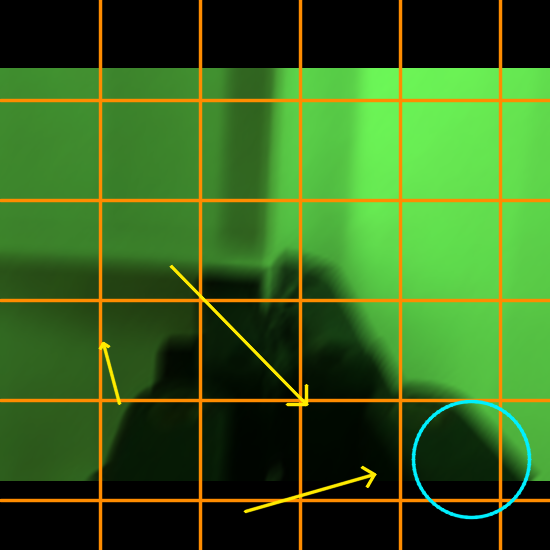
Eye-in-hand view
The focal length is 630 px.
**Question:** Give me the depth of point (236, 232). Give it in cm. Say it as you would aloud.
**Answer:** Sixteen centimetres

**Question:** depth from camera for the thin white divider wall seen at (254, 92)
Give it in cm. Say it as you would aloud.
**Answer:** Sixteen centimetres

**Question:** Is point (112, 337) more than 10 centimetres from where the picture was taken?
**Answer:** Yes

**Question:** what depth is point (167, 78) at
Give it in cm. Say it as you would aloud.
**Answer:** Fifteen centimetres

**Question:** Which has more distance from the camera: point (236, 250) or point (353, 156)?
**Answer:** Point (353, 156)

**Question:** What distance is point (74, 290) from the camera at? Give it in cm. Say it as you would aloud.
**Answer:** Sixteen centimetres

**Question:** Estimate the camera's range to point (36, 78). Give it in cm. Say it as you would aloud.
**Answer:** Fifteen centimetres

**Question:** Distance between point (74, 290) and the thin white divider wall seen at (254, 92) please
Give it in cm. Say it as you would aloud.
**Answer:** Seven centimetres

